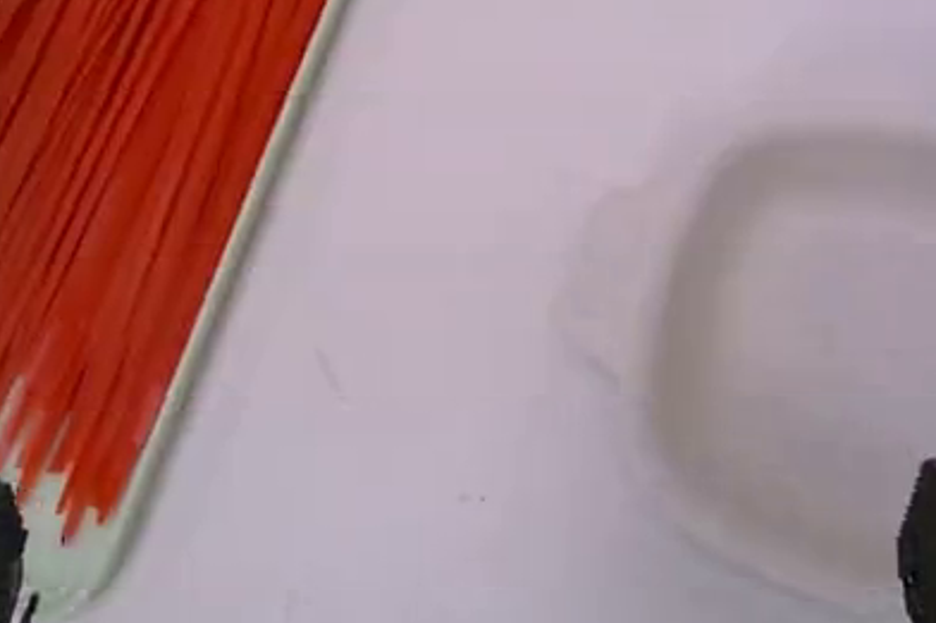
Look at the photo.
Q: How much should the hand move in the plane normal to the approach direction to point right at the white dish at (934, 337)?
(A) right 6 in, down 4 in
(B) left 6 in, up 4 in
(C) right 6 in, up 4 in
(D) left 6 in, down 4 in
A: A
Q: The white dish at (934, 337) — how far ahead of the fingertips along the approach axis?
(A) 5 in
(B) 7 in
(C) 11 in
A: B
